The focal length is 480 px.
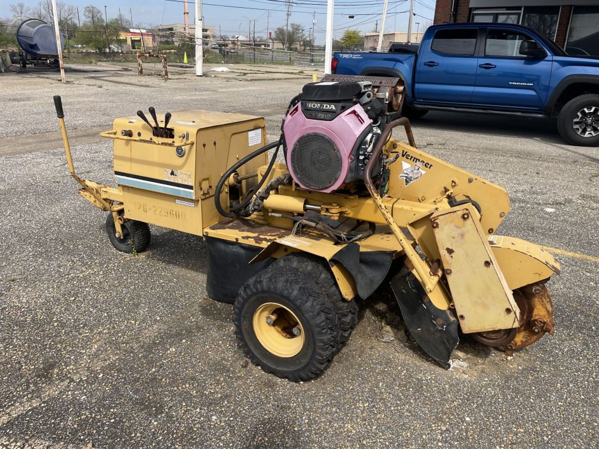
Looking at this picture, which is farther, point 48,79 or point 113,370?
point 48,79

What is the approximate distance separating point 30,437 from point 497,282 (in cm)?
251

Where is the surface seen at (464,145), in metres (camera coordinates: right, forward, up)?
(3.14, 9.11, 1.51)

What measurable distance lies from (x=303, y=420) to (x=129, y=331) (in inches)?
57.2

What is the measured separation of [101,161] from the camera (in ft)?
24.4

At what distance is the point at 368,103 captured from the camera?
9.35 feet

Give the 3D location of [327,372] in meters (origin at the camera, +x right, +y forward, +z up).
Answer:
(0.17, 2.89, -0.89)

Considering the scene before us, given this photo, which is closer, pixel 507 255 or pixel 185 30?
pixel 507 255

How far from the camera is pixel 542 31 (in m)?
14.4

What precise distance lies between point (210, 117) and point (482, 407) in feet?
9.27

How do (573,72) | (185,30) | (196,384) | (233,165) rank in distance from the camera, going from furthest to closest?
(185,30) > (573,72) > (233,165) > (196,384)

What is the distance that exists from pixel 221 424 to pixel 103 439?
583 mm

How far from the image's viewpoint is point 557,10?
551 inches

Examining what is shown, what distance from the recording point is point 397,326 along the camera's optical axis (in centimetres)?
334

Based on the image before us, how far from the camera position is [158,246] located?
461 cm

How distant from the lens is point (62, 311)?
3.50m

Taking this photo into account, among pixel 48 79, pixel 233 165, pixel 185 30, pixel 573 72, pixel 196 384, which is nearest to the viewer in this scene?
pixel 196 384

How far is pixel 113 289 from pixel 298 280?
1.89 m

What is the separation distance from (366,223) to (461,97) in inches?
290

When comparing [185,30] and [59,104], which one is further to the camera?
[185,30]

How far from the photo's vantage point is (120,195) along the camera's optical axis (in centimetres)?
406

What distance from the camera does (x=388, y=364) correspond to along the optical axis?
296 centimetres

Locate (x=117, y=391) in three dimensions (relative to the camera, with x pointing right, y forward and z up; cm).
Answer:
(-103, 271, -95)
